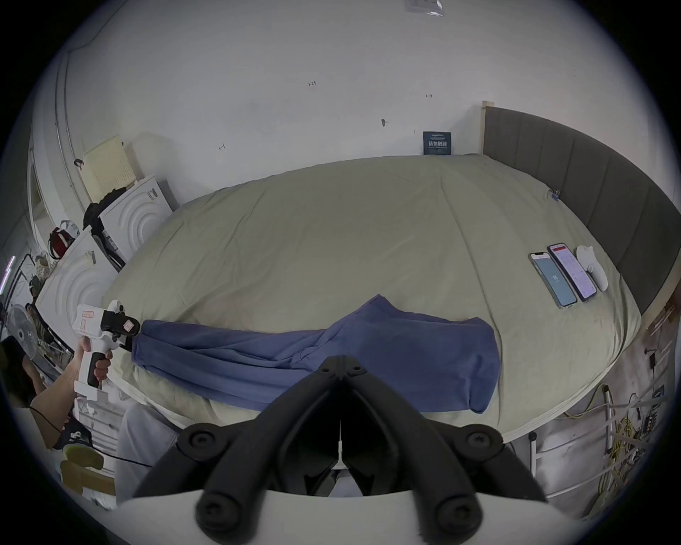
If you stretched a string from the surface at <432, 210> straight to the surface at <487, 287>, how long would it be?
25.4 centimetres
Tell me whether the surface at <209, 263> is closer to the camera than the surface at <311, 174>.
yes
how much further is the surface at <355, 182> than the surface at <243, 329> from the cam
35.5 centimetres
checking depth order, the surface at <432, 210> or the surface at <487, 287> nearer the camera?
the surface at <487, 287>
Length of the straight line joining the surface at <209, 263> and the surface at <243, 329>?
27.5 centimetres
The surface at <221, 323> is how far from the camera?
32.3 centimetres
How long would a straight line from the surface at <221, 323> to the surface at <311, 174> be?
74.9 centimetres
